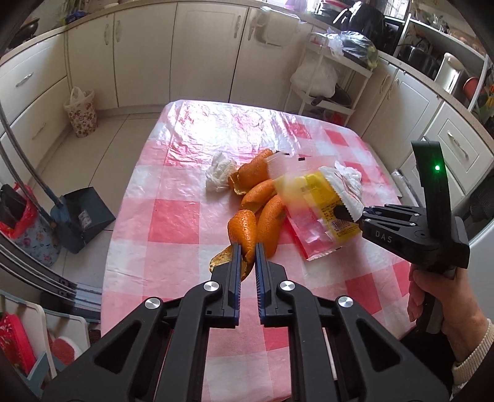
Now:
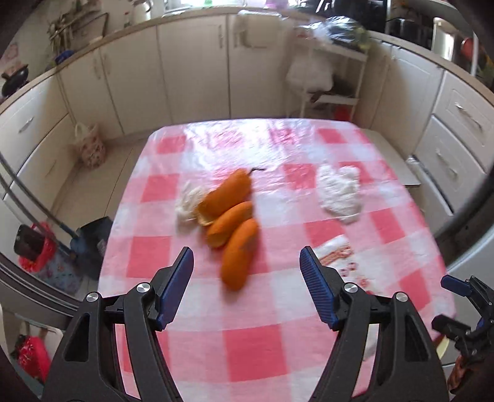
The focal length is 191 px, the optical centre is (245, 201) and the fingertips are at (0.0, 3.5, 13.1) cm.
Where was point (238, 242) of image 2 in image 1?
[273, 213]
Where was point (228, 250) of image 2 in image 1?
[263, 219]
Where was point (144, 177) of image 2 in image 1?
[164, 143]
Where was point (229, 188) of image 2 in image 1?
[260, 164]
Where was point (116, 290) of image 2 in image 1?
[134, 258]
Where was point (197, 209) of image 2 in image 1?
[231, 178]
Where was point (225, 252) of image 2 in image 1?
[259, 220]
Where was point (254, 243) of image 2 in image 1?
[284, 216]
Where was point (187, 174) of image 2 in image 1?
[210, 146]
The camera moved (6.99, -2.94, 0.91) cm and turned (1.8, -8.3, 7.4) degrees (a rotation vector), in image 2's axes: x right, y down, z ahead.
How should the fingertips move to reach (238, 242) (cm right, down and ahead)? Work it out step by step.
Match in image 1: (273, 213)
Lens distortion: small
Without the rotation = (273, 213) rotated by (-1.8, 8.3, -7.4) degrees = (304, 214)
Shift in x = 304 - 238 = 66 px
Pixels from centre = 304 - 245 = 59 px
Depth = (focal length · move right - pixels from centre · move ahead) / shift = (191 · 6.99 - 59 · 0.91) / 66 = (1335.09 - 53.69) / 66 = 1281.4 / 66 = 19.4 cm
Right of the camera ≈ -0.7 cm
Down from the camera ≈ 4.4 cm
From the fingertips = (right, down, depth) - fingertips = (-0.7, 4.4, 19.4) - (0.0, 3.5, 13.1) = (-0.7, 0.9, 6.3) cm
If I closed now, would that point be between the fingertips? no
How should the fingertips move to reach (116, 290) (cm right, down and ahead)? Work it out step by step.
Match in image 1: (134, 258)
Lens distortion: too large to triangulate
Depth ≈ 16.3 cm
Right of the camera ≈ -14.8 cm
Down from the camera ≈ 10.2 cm
From the fingertips = (right, down, depth) - fingertips = (-14.8, 10.2, 16.3) - (0.0, 3.5, 13.1) = (-14.8, 6.7, 3.2) cm
If I closed now, would that point be between the fingertips? no
